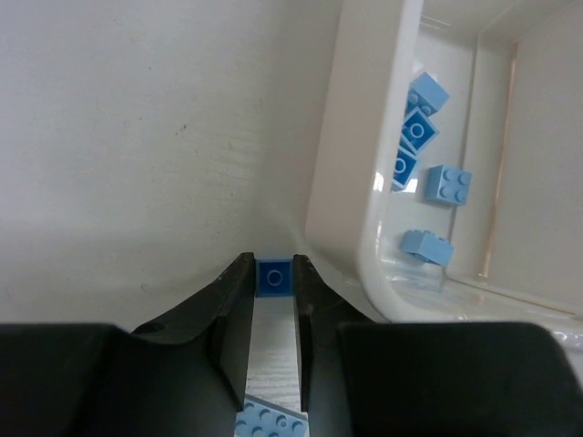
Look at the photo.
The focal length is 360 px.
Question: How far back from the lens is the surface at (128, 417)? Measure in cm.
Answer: The surface at (128, 417) appears at a camera distance of 3.8 centimetres.

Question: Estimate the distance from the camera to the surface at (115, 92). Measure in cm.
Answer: The distance between the lens and the surface at (115, 92) is 14.2 centimetres.

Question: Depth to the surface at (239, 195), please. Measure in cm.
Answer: The range from the camera to the surface at (239, 195) is 15.3 centimetres.

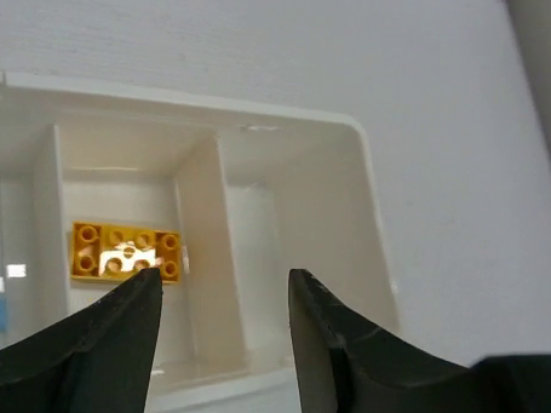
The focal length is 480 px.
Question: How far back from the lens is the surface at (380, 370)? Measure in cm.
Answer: The surface at (380, 370) appears at a camera distance of 6.9 centimetres.

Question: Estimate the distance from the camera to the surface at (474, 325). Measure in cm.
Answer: The distance between the lens and the surface at (474, 325) is 45.4 centimetres.

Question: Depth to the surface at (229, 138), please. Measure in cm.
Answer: The range from the camera to the surface at (229, 138) is 27.6 centimetres.

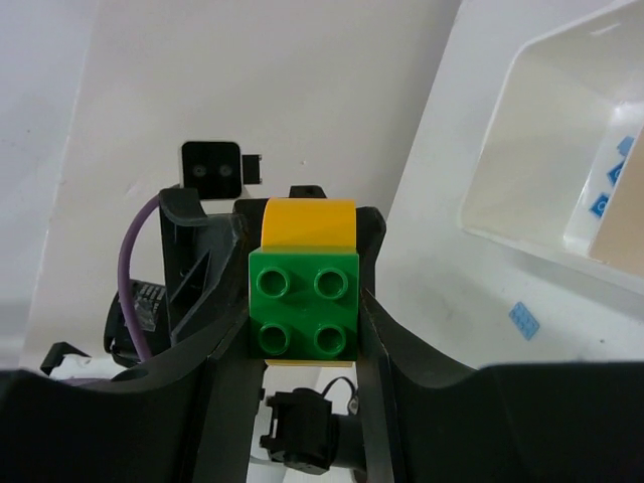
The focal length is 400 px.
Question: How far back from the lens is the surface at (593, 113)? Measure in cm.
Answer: The surface at (593, 113) appears at a camera distance of 29.6 centimetres.

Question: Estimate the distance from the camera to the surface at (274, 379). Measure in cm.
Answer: The distance between the lens and the surface at (274, 379) is 82.3 centimetres.

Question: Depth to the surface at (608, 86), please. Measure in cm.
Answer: The range from the camera to the surface at (608, 86) is 27.9 centimetres.

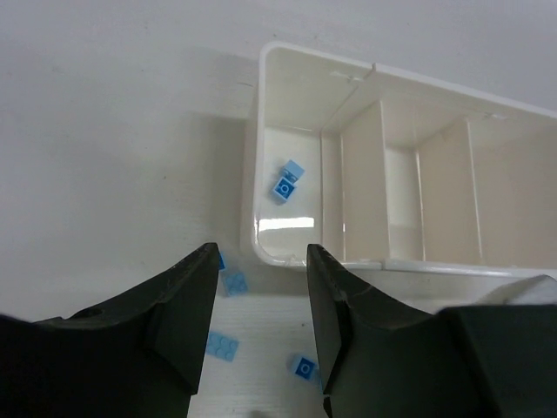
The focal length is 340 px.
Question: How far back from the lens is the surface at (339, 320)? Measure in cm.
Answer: The surface at (339, 320) appears at a camera distance of 7.6 centimetres.

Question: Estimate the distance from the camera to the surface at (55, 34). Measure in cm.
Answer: The distance between the lens and the surface at (55, 34) is 25.9 centimetres.

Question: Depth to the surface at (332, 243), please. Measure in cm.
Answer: The range from the camera to the surface at (332, 243) is 29.7 centimetres.

